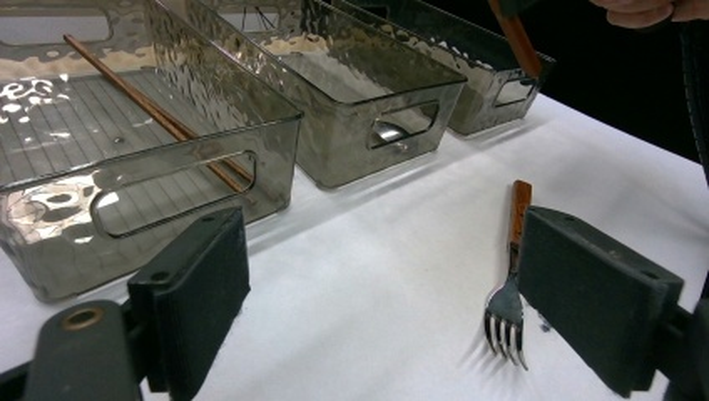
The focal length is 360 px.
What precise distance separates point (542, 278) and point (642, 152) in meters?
0.520

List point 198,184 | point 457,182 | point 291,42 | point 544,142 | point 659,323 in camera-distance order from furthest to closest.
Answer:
point 291,42, point 544,142, point 457,182, point 198,184, point 659,323

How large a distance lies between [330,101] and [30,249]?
0.571 feet

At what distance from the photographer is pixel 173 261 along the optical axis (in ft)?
0.234

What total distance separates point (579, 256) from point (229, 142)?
16.7cm

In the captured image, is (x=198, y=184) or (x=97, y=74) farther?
(x=97, y=74)

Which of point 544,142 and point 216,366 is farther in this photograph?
point 544,142

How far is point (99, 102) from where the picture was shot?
31.6cm

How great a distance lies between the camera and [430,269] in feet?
0.808

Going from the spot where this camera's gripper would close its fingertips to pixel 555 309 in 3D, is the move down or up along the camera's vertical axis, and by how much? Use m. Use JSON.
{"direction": "down", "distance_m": 0.018}

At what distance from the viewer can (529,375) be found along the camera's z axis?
0.659ft

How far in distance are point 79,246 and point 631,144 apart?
60.5cm

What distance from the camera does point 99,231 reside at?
6.73 inches

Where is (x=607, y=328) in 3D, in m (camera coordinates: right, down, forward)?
(0.050, 0.025, 0.071)

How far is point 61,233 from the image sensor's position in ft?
0.522

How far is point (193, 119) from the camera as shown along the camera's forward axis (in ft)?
1.065

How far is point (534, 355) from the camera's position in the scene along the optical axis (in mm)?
211

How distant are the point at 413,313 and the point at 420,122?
0.218 metres

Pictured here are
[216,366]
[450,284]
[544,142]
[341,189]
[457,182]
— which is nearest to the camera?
[216,366]

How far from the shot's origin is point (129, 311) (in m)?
0.068

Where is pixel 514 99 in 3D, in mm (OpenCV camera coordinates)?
(186, -118, 421)

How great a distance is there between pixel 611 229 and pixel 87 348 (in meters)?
0.386

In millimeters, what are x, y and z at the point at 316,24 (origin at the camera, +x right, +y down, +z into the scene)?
(-49, -232, 474)

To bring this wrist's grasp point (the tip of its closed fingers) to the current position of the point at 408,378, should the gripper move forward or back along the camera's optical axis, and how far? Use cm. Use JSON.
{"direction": "forward", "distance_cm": 7.3}

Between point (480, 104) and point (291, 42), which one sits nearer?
point (480, 104)

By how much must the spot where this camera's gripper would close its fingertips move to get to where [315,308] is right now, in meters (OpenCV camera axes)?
(-0.032, 0.054, 0.094)

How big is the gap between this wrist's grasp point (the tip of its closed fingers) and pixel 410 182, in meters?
0.212
